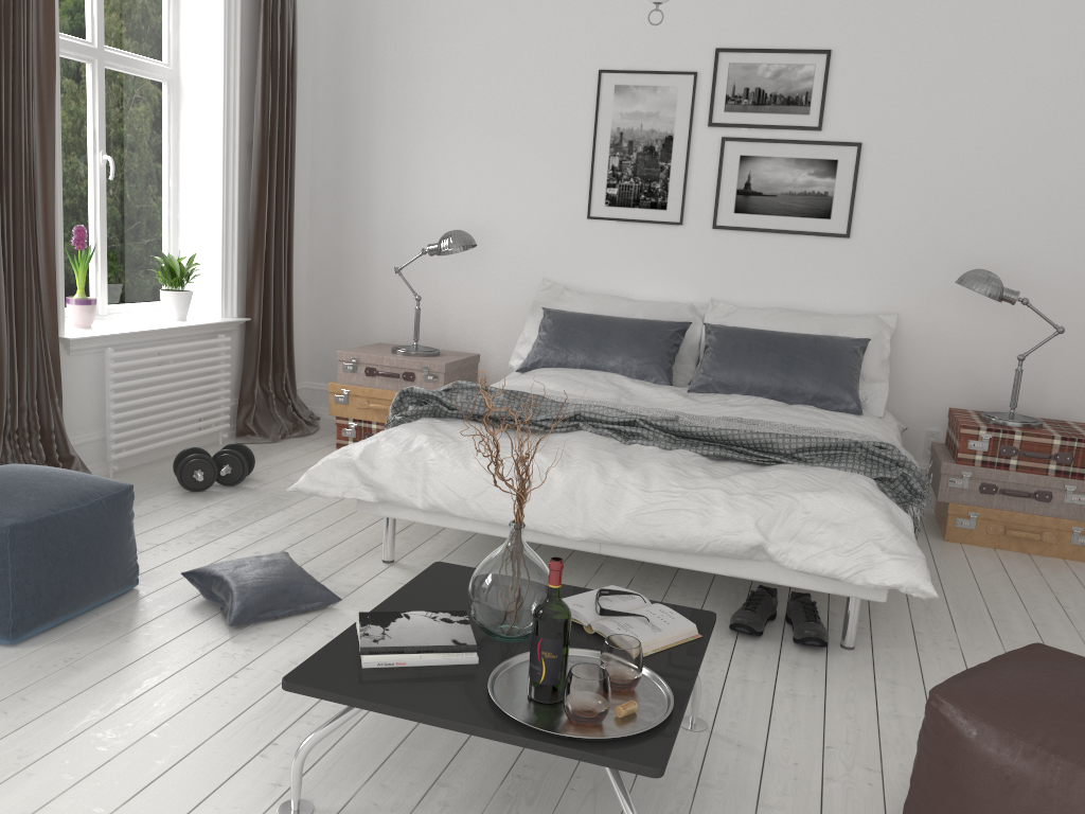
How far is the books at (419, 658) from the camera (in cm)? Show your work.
Opposite edges: (361, 661), (478, 658)
Actual size ≈ 26.9 cm
Apparent size = √((478 − 361)² + (661 − 658)²) = 117 px
Focal length ≈ 940 px
Depth = focal length × actual size ÷ apparent size = 940 × 26.9 ÷ 117 = 216.1 cm
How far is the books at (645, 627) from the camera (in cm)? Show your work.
Opposite edges: (568, 596), (683, 643)
Actual size ≈ 31.4 cm
Apparent size = √((683 − 568)² + (643 − 596)²) = 124 px
Depth = focal length × actual size ÷ apparent size = 940 × 31.4 ÷ 124 = 238.0 cm
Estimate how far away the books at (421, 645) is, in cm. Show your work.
Opposite edges: (358, 642), (474, 638)
Actual size ≈ 26.6 cm
Apparent size = √((474 − 358)² + (642 − 638)²) = 116 px
Depth = focal length × actual size ÷ apparent size = 940 × 26.6 ÷ 116 = 215.6 cm
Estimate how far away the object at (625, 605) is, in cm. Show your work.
Opposite edges: (595, 598), (649, 602)
Actual size ≈ 13.8 cm
Apparent size = √((649 − 595)² + (602 − 598)²) = 54 px
Depth = focal length × actual size ÷ apparent size = 940 × 13.8 ÷ 54 = 240.2 cm
